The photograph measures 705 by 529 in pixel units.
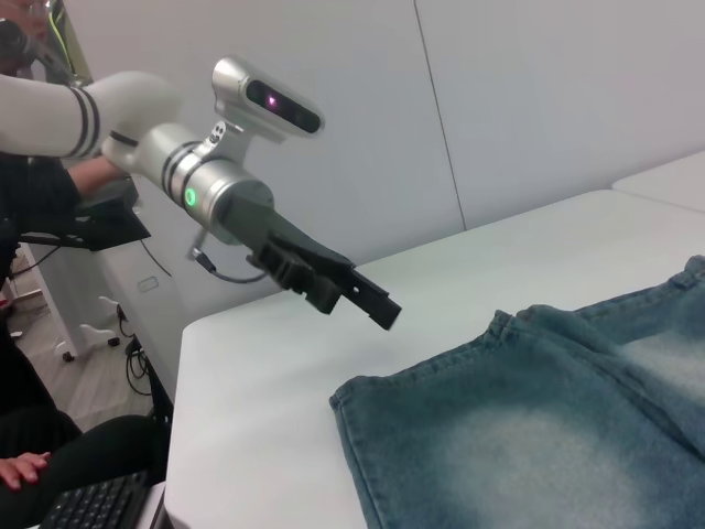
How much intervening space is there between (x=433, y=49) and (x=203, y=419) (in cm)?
54.3

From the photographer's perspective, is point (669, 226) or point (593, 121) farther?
point (593, 121)

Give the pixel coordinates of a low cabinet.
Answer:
(99, 292)

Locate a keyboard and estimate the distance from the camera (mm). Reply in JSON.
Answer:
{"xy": [106, 503], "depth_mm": 844}

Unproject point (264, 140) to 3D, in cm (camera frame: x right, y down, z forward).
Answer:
(-12.0, -15.9, 84.8)

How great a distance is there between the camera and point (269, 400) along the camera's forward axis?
59.5cm

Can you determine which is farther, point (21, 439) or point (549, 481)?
point (21, 439)

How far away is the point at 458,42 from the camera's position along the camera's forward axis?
86.1 centimetres

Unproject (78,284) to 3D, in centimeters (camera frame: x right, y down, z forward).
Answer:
(-147.1, 9.9, 352.0)

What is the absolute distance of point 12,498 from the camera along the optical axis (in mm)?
905

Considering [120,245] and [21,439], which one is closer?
[21,439]

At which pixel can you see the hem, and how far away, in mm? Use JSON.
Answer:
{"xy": [357, 389], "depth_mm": 537}

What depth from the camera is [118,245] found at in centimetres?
162.6

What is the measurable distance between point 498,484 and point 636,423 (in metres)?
0.092

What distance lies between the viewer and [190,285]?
86.8 centimetres

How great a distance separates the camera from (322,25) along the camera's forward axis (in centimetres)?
82.2

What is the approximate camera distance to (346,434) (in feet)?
1.614

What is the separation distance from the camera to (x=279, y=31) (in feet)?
2.669

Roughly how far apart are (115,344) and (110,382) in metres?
0.540

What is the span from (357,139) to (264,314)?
0.848 ft
